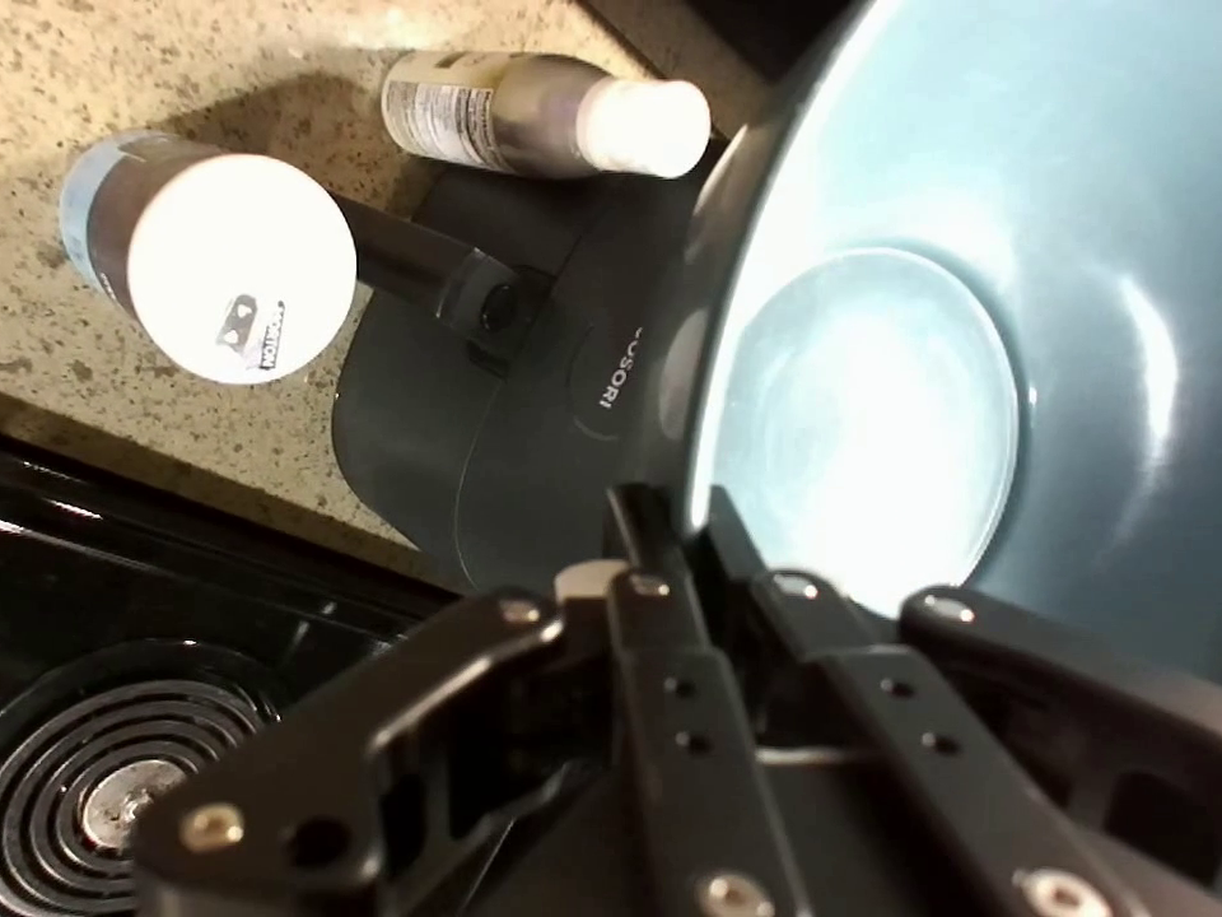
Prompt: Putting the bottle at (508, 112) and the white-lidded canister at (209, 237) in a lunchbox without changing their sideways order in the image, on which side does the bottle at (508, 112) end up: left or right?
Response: right

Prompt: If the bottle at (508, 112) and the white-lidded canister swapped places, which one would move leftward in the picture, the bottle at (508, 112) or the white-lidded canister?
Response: the bottle

